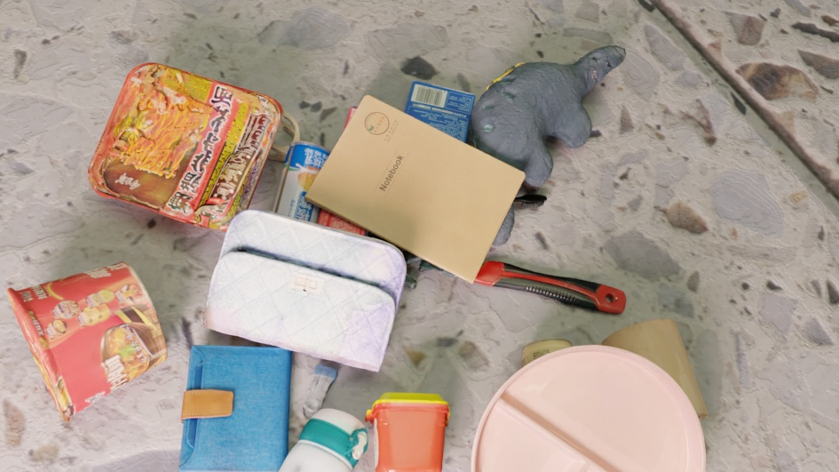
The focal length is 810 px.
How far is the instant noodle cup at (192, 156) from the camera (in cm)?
91.9
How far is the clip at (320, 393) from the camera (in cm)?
84.6
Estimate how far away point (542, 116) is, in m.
0.97
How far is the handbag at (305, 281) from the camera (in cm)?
83.9
